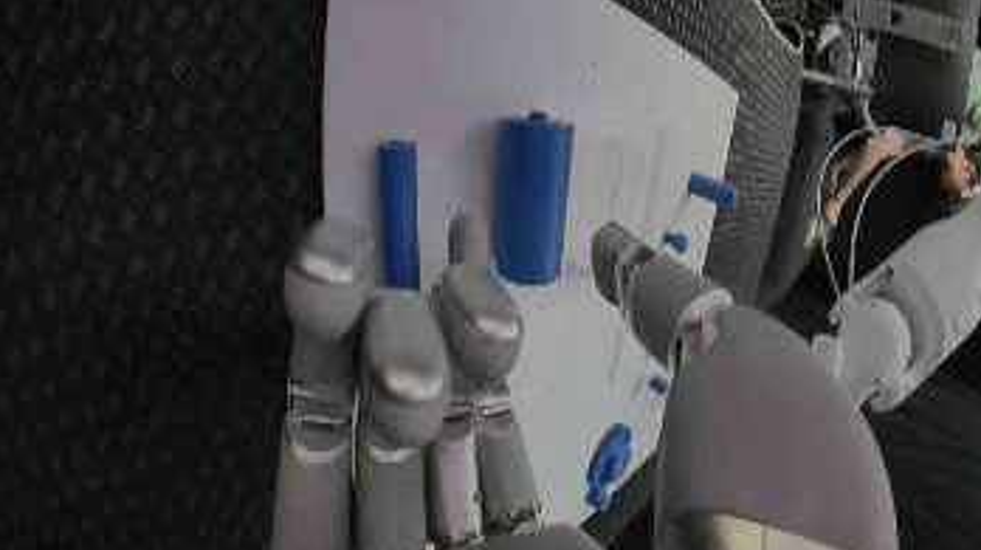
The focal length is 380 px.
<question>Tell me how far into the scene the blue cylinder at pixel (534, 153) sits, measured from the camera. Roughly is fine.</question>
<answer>~15 cm.</answer>
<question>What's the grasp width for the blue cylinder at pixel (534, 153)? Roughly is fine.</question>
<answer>~3 cm.</answer>
